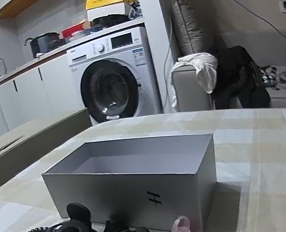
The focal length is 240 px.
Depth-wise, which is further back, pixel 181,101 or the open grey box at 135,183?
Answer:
Pixel 181,101.
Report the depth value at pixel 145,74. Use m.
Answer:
Around 1.49 metres.
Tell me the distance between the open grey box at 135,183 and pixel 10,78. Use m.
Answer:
Around 2.36 metres.
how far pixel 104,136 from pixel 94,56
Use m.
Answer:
Around 1.11 metres.
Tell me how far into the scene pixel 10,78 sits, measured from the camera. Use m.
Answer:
Around 2.11 metres.
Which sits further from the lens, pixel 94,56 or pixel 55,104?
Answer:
Pixel 55,104.
